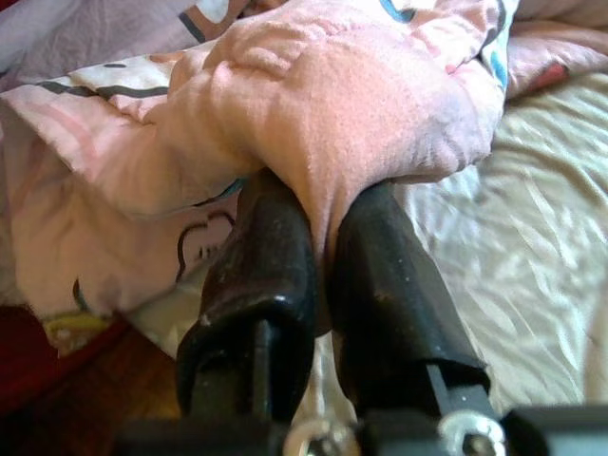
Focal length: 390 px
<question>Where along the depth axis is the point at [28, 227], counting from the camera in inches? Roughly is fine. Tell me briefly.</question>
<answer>Maybe 12 inches.</answer>
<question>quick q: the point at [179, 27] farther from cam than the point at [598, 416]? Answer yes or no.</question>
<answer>Yes.</answer>
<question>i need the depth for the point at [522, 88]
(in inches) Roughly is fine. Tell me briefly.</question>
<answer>Approximately 15 inches.</answer>
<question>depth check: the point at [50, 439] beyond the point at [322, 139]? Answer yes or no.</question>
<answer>Yes.</answer>
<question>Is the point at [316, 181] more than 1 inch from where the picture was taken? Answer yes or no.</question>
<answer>Yes.</answer>
